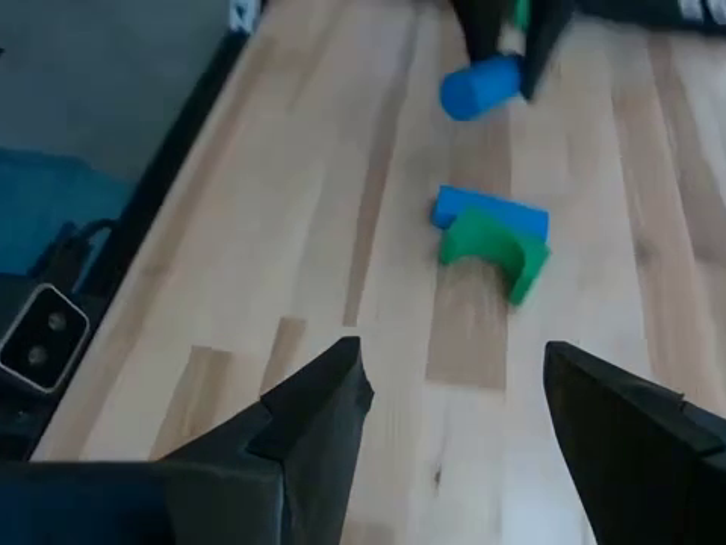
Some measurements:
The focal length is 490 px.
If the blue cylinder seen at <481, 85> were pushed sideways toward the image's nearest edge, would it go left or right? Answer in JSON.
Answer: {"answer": "right"}
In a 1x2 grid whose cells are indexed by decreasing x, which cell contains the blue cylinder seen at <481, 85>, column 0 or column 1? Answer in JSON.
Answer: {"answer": "column 0"}
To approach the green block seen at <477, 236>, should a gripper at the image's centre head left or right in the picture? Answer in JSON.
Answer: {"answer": "right"}
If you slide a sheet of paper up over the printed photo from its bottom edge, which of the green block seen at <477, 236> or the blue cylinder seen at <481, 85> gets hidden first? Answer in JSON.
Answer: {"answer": "the green block"}
